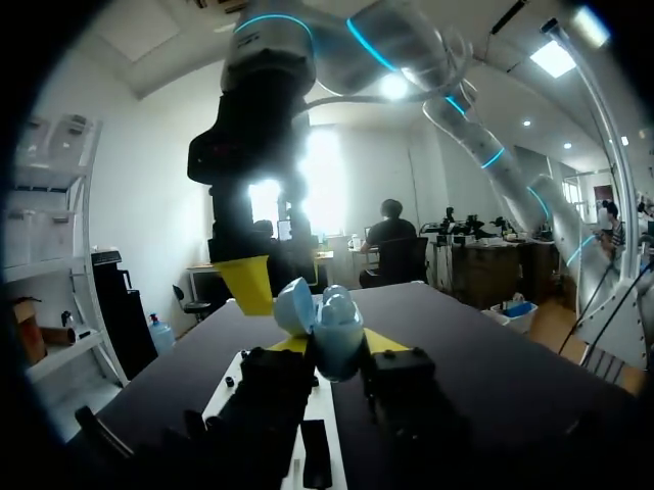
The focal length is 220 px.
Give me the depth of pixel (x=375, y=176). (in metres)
Pixel (x=375, y=176) is at a depth of 2.86 meters.
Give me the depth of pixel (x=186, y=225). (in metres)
Pixel (x=186, y=225) is at a depth of 2.13 meters.
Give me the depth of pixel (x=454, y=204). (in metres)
Pixel (x=454, y=204) is at a depth of 2.60 meters.
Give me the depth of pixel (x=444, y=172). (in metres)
Pixel (x=444, y=172) is at a depth of 2.55 meters.
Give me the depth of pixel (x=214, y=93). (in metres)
Pixel (x=214, y=93) is at a depth of 1.53 meters.
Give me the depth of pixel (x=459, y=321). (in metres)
Pixel (x=459, y=321) is at a depth of 0.37 meters.
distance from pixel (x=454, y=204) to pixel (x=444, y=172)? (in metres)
A string stretched from pixel (x=454, y=204) to pixel (x=444, y=172) would measure 0.47 meters.
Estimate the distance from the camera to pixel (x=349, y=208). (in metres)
As far as I can tell, pixel (x=349, y=208) is 2.86 meters from the camera.
